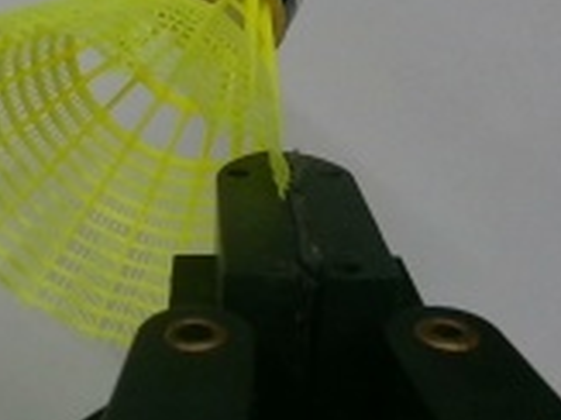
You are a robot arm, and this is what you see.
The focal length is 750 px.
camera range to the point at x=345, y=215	9.5 centimeters
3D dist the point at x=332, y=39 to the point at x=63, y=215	12.7 centimeters
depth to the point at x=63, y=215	16.1 centimeters
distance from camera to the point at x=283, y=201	10.2 centimeters
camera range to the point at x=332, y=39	25.3 centimeters
